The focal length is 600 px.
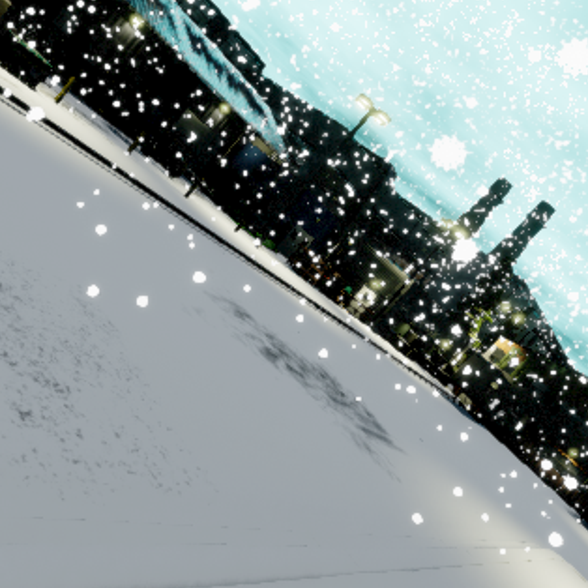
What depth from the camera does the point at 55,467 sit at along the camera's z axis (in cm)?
475

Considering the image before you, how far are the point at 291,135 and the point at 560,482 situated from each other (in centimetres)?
3862

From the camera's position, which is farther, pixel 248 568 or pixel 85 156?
pixel 85 156

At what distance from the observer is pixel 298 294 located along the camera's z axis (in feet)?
98.2

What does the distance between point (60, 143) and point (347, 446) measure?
1206cm

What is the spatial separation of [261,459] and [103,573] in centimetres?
451

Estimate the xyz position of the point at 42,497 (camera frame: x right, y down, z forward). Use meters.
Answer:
(-1.82, 1.46, 4.35)

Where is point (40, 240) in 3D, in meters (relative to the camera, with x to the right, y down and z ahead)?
(-3.84, -0.82, 8.94)

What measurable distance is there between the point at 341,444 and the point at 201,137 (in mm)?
37488

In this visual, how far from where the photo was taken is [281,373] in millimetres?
13325

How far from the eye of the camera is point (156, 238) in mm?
15755

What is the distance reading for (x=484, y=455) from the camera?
101 feet

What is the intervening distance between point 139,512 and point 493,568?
8631mm

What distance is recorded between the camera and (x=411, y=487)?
43.4 feet

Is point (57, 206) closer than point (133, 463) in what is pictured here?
No

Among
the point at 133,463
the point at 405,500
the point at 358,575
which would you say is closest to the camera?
the point at 133,463

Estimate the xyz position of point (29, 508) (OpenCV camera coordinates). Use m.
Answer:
(-1.83, 1.47, 4.17)

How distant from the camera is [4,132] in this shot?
1323 centimetres

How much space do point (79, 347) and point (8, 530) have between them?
10.9 ft

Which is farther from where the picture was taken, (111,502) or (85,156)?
(85,156)

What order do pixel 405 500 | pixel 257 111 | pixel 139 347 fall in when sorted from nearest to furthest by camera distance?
pixel 139 347 → pixel 405 500 → pixel 257 111

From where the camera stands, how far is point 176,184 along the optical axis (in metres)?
32.0

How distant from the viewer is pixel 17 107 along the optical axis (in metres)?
16.5
